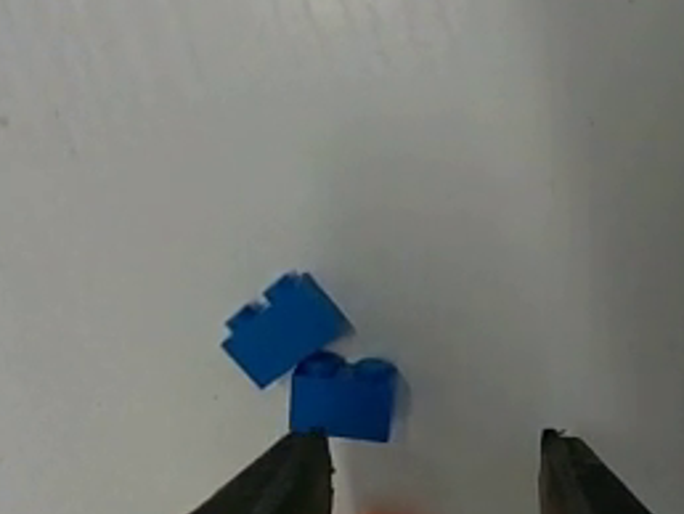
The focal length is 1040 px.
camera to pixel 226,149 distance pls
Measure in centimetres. It's roughly 15.9 cm from the lens.
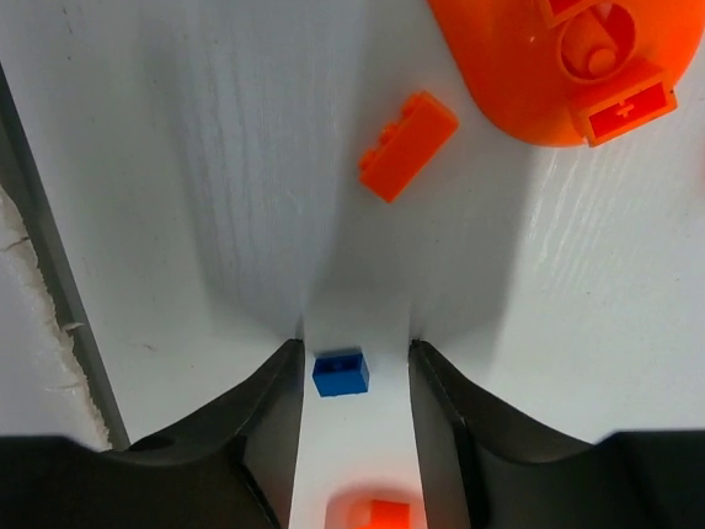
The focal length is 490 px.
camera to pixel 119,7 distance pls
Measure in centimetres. It's roughly 10.4 cm from the lens.
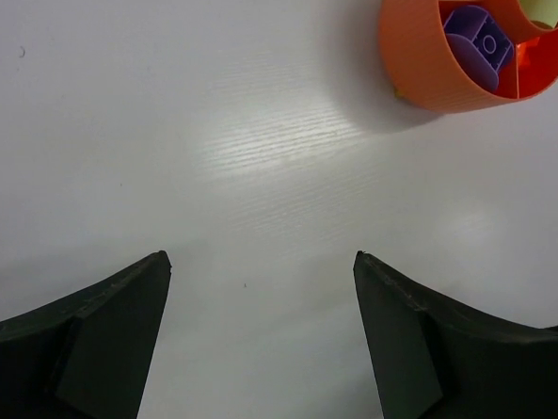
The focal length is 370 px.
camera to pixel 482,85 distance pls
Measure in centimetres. It's roughly 28.2 cm from the lens.
